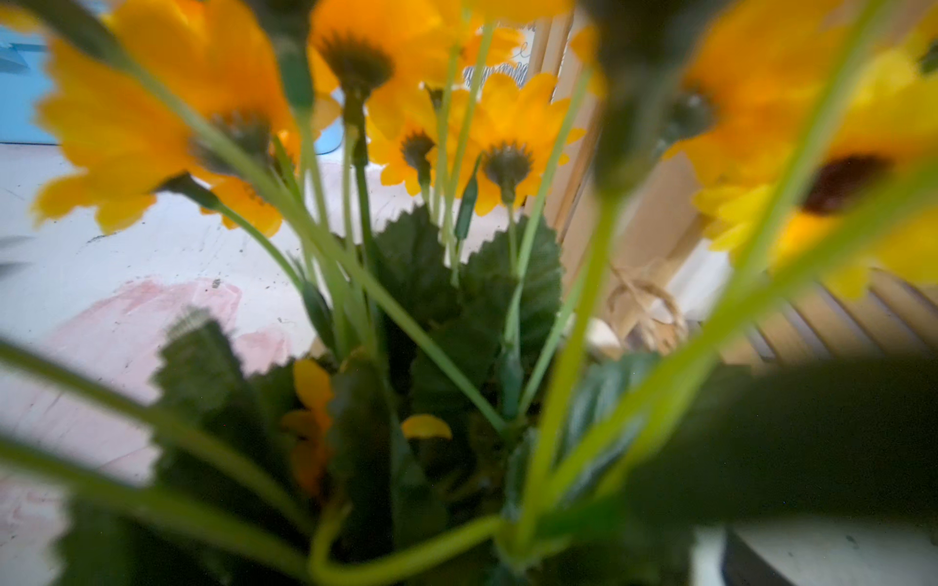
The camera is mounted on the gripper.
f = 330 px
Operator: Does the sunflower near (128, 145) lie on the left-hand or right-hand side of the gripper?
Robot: left
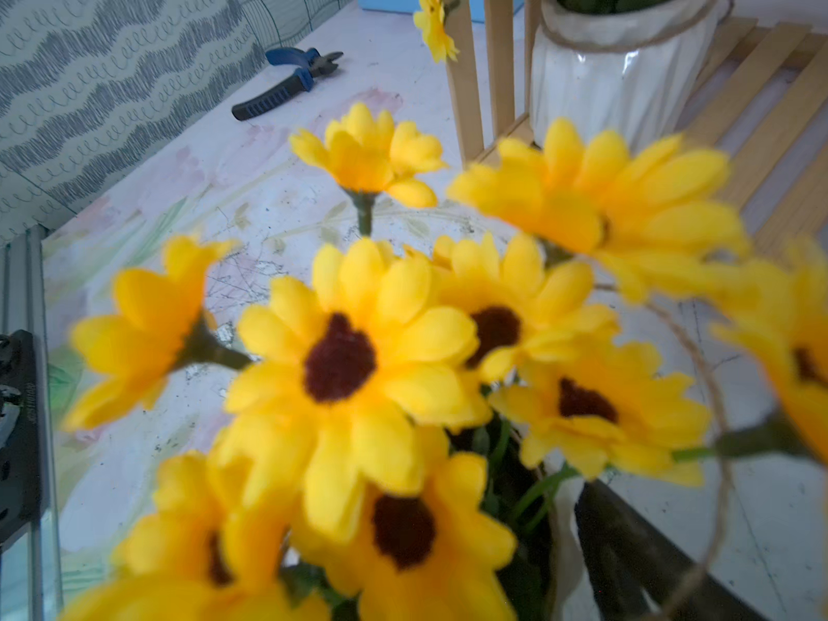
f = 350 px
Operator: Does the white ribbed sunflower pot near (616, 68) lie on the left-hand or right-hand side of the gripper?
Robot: right
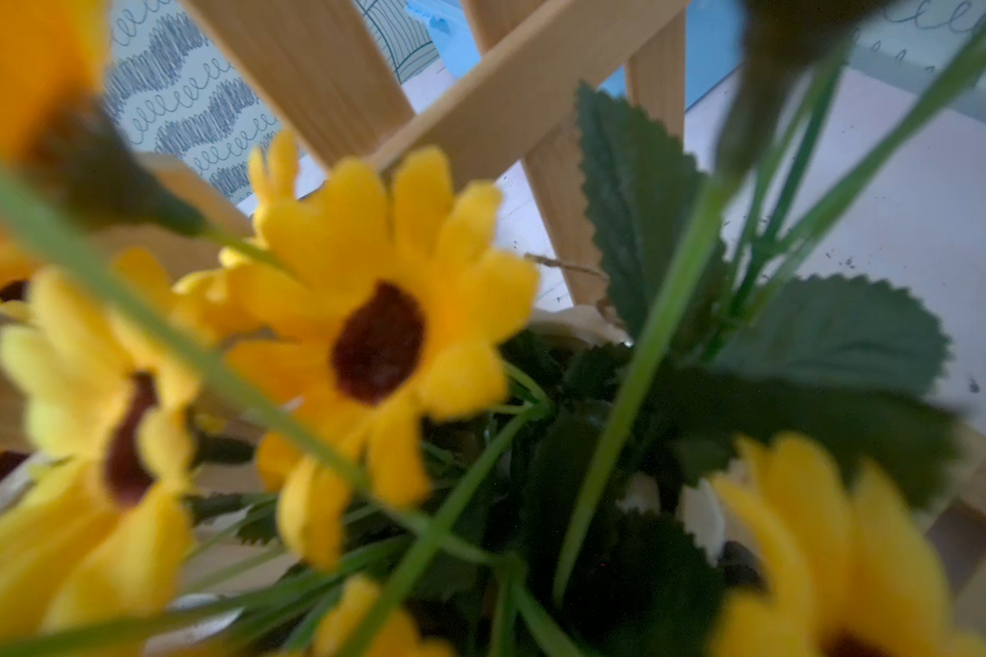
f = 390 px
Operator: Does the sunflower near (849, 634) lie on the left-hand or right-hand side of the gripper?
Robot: right
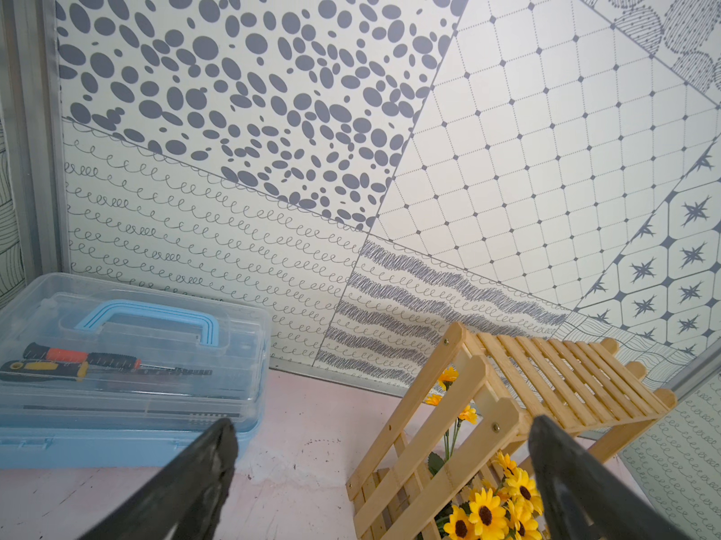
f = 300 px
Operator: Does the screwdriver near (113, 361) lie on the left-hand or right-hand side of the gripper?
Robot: left
